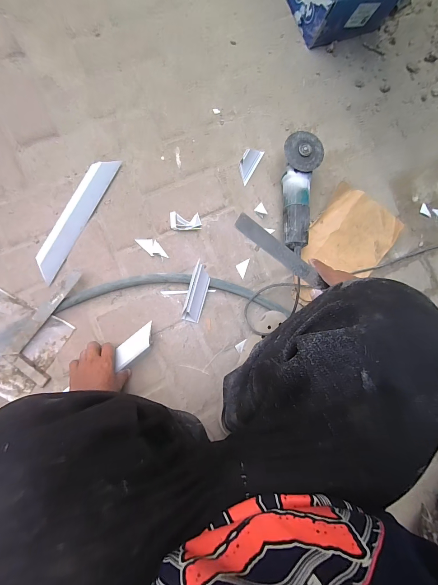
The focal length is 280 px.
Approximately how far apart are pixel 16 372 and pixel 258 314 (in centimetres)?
55.1

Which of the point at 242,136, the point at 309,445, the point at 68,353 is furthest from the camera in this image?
the point at 242,136

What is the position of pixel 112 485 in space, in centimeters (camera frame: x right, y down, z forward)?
(-9.2, 16.6, 24.5)

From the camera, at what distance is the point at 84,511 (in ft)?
0.733

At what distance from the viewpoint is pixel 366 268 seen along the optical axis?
0.739m

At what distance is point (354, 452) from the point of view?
278mm

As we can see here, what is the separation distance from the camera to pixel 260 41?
755mm

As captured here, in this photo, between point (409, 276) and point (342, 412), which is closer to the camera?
point (342, 412)

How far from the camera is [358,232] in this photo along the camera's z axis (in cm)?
72.8

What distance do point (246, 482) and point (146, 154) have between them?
0.681m

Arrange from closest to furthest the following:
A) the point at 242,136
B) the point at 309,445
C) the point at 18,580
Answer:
the point at 18,580 → the point at 309,445 → the point at 242,136

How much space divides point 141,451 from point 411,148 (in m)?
0.970

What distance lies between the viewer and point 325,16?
69.9 centimetres

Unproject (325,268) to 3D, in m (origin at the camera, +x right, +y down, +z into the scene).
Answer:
(0.195, -0.043, 0.520)

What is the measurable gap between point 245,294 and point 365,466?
45.0 centimetres

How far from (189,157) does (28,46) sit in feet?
1.379

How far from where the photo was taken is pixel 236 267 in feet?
2.297

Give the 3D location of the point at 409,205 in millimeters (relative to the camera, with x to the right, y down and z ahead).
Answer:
(514, -235, 767)

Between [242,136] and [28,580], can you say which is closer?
[28,580]

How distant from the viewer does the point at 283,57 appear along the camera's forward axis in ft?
2.534

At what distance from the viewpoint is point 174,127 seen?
2.295 feet

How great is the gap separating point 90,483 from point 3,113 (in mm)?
774

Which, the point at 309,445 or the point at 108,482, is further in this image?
the point at 309,445
